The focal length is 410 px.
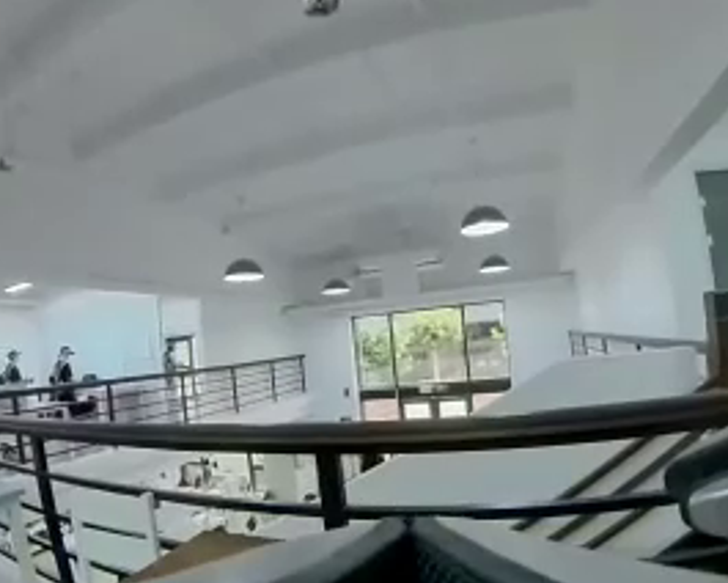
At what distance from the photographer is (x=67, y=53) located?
112.93 inches

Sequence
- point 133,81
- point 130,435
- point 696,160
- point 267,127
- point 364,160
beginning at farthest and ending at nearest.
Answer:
point 364,160
point 267,127
point 133,81
point 696,160
point 130,435

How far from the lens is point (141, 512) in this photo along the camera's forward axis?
3.426 feet

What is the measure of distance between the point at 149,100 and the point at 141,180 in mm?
1792

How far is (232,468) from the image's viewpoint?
8118mm

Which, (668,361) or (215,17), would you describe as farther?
(215,17)

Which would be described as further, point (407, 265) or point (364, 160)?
point (407, 265)

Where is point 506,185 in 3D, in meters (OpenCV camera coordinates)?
(2.165, -1.647, 6.074)

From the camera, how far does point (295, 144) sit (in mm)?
4977

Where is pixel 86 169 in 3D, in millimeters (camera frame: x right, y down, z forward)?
(-3489, -1564, 4707)

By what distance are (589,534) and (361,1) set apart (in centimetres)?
411.0

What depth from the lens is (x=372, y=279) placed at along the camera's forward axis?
23.241ft

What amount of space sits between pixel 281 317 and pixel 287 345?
0.525 meters

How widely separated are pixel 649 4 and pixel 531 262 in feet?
15.389

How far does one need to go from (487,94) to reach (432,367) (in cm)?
427.2

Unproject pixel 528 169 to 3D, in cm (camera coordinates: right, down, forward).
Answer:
(235.5, -180.0, 564.6)

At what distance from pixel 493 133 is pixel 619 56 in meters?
2.244

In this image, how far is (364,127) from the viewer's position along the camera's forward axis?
4.689 metres

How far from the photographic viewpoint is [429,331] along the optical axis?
267.43 inches

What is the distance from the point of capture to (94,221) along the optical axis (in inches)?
190.48

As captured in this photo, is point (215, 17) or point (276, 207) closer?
point (215, 17)

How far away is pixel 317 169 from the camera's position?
552.6cm

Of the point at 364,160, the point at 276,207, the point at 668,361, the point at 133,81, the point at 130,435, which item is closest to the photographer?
the point at 130,435
